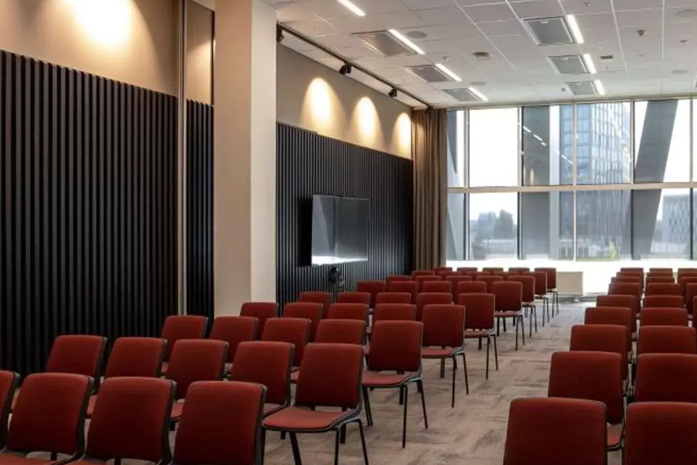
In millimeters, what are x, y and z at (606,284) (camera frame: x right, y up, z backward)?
(5821, -1169, -14410)

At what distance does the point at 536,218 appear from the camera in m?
15.1

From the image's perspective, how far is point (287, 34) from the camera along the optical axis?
1061cm

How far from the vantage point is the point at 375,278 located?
13.8 m

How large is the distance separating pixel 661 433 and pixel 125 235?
22.0 ft

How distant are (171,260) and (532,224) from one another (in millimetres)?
8850

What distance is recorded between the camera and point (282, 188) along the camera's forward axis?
10653mm

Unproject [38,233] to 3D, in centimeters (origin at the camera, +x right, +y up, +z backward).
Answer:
(-274, -2, -720)

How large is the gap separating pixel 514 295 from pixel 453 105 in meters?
7.51

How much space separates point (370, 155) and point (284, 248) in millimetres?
3594

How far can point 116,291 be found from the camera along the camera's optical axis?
8.05 metres

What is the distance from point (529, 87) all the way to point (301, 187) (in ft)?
16.3

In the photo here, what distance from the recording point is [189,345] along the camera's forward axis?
16.1 ft

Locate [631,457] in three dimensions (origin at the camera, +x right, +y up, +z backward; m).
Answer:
(1.18, -0.95, -2.63)

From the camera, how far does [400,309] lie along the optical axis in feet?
21.2

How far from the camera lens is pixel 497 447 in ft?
15.8

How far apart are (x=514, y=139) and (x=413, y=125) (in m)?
2.32

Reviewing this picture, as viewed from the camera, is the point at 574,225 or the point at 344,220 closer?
the point at 344,220

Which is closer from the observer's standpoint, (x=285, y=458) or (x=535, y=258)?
(x=285, y=458)

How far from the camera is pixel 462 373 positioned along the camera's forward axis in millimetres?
7418

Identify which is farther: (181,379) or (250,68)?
(250,68)

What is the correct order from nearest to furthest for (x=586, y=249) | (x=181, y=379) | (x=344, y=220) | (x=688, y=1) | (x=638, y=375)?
(x=638, y=375) < (x=181, y=379) < (x=688, y=1) < (x=344, y=220) < (x=586, y=249)

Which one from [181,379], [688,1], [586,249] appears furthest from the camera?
[586,249]
